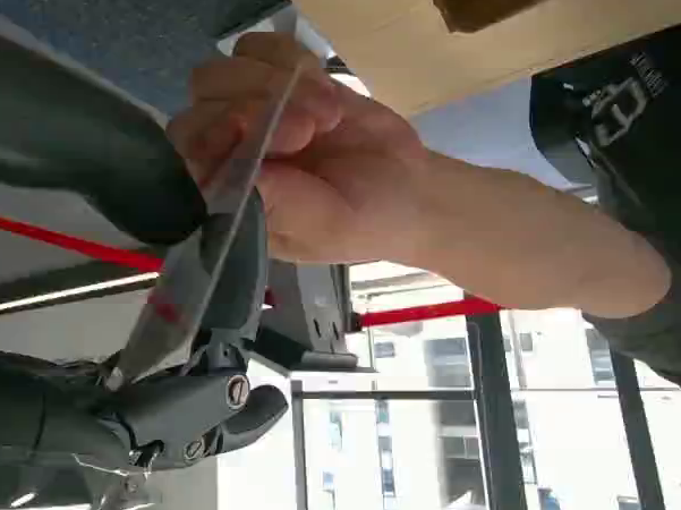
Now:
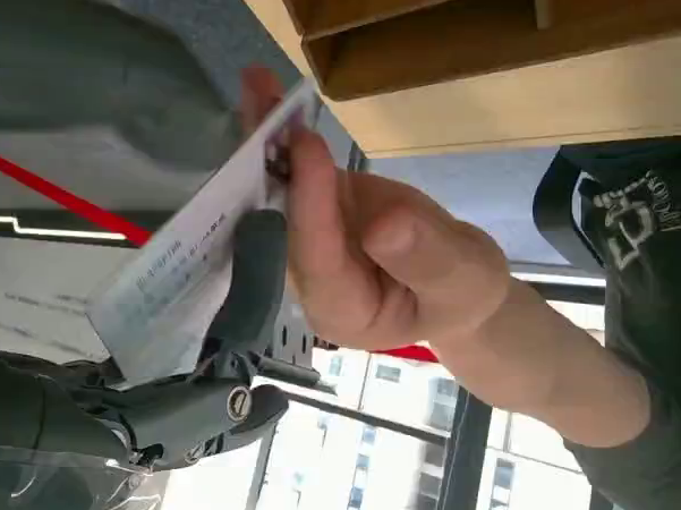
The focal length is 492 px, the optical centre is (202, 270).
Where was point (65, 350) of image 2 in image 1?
hidden
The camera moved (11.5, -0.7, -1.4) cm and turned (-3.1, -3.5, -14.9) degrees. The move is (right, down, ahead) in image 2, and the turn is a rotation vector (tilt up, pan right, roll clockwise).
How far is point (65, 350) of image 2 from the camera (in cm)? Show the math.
Same point in image 1: hidden, so can't triangulate
Estimated depth ≈ 393.0 cm
